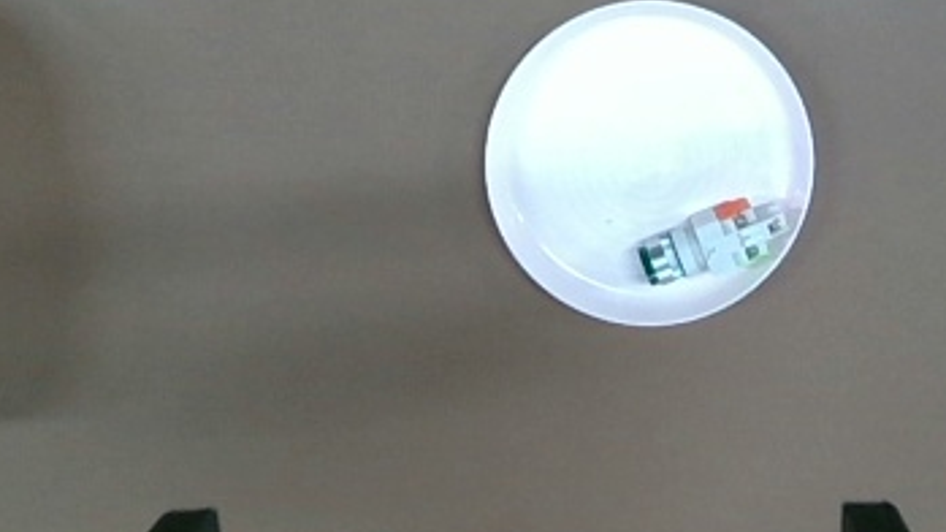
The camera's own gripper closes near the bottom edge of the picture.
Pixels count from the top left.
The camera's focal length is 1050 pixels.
Tell me if the tool tip is pointed at the pink plate @ x=611, y=139 with no more than 5 cm of miss.
a) Yes b) No
a
Please estimate how far the pink plate @ x=611, y=139 lies ahead of the gripper tips along its pointing axis.
a) 81.9 cm b) 44.2 cm c) 151.5 cm
b
